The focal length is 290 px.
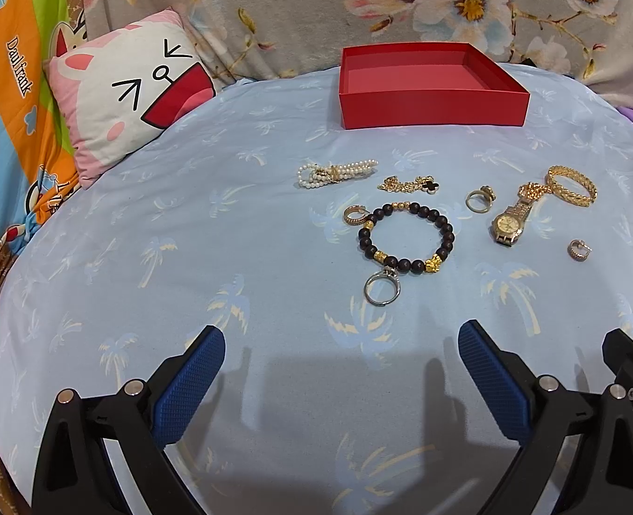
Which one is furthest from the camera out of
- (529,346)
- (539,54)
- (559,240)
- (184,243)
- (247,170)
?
(539,54)

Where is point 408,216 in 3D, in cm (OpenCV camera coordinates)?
(6.6, -2.9, 19.8)

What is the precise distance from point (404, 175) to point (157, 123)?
48.7 centimetres

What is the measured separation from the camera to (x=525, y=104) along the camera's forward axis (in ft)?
0.805

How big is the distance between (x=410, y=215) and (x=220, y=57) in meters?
0.647

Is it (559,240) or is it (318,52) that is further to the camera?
(318,52)

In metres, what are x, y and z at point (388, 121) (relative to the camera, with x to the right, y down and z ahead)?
(0.083, -0.160, 0.305)

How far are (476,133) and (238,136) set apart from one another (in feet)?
1.025

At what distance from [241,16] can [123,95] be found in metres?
0.304

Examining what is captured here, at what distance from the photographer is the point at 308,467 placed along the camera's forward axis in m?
0.103

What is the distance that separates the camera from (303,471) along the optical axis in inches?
4.01

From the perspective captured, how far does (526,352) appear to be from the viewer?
11.2 centimetres

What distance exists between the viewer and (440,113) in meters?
0.284

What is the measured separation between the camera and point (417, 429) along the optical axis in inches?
4.15

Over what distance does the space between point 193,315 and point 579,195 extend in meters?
0.323

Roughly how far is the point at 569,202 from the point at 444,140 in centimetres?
15.1

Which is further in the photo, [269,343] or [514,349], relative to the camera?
[269,343]

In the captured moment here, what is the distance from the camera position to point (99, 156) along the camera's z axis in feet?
1.319

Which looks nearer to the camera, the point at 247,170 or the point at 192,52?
the point at 247,170

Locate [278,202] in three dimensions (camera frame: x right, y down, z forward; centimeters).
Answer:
(-3.2, -4.5, 23.6)

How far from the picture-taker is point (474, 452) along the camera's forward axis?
90 mm

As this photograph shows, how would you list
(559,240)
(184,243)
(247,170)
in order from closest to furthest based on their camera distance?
(559,240) < (184,243) < (247,170)

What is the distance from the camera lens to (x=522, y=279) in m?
0.141
